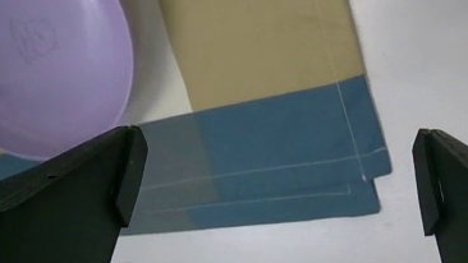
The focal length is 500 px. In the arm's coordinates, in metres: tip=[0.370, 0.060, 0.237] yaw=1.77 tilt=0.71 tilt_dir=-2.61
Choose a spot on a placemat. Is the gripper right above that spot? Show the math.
Placemat: pixel (252, 104)
Where the gripper would land: (375, 40)
Gap right in the picture ≈ -0.093 m
Gap up in the picture ≈ -0.053 m
Picture right, in the arm's axes = (cos(yaw), sin(yaw)) = (cos(1.77), sin(1.77)) = (-0.198, 0.980)
Picture up, in the arm's axes = (-sin(yaw), cos(yaw)) = (-0.980, -0.198)
Move = gap right · picture right + gap up · picture up = -0.093 · (-0.198, 0.980) + (-0.053) · (-0.980, -0.198) = (0.070, -0.081) m
Goal = tip + move = (0.370, 0.060) + (0.070, -0.081) = (0.440, -0.021) m
Length of the move = √(0.070² + (-0.081)²) = 0.107 m
Lined up (within 0.02 m)? 0.107 ≥ 0.02, so no
